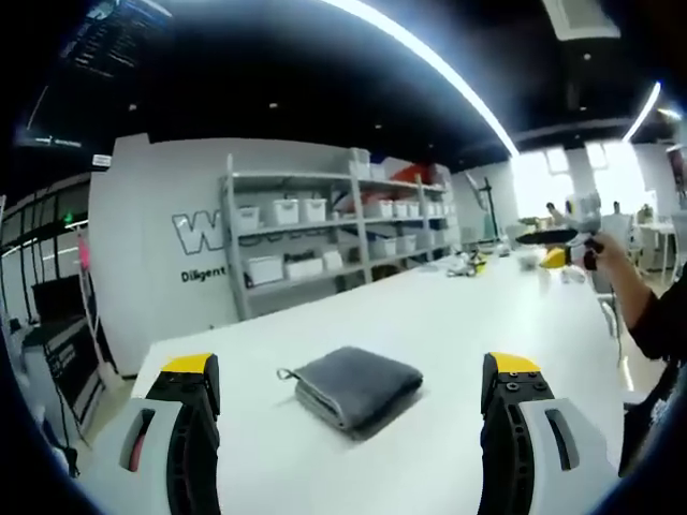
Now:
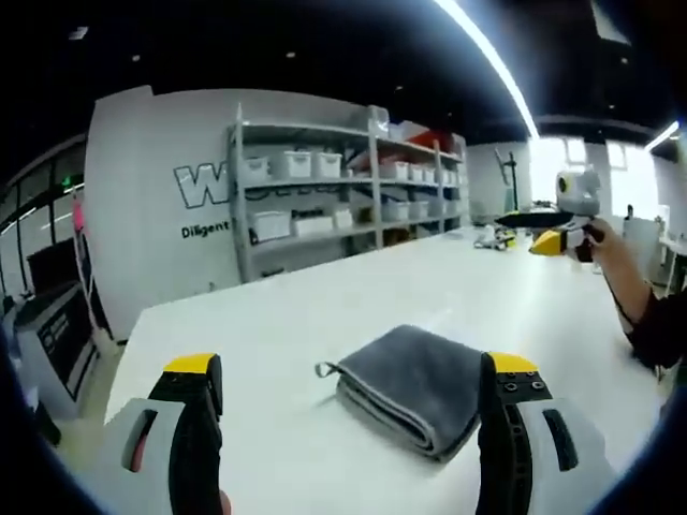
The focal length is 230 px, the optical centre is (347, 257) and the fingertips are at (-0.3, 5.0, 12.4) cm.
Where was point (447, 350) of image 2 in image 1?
[372, 360]
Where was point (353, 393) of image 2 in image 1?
[304, 392]
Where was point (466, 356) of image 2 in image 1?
[387, 365]
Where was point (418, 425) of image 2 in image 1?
[336, 408]
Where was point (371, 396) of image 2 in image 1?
[313, 391]
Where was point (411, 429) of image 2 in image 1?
[335, 412]
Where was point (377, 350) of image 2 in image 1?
[324, 362]
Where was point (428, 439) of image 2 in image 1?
[341, 418]
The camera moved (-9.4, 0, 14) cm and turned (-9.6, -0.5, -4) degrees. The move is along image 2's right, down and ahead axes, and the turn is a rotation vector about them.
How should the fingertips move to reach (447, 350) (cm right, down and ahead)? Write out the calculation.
Match in image 1: (372, 360)
Lens distortion: too large to triangulate
Estimated depth ≈ 27.9 cm
Right of the camera ≈ 13.8 cm
Down from the camera ≈ 12.9 cm
From the fingertips = (right, down, depth) − fingertips = (13.8, 12.9, 27.9) − (-0.3, 5.0, 12.4) = (14.1, 7.9, 15.5) cm
Is that point where the fingertips would close? no
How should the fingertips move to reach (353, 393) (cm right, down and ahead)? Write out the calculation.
Match in image 1: (304, 392)
Lens distortion: too large to triangulate
Estimated depth ≈ 25.3 cm
Right of the camera ≈ 0.8 cm
Down from the camera ≈ 17.1 cm
From the fingertips = (right, down, depth) − fingertips = (0.8, 17.1, 25.3) − (-0.3, 5.0, 12.4) = (1.1, 12.1, 12.9) cm
Is that point where the fingertips would close? no
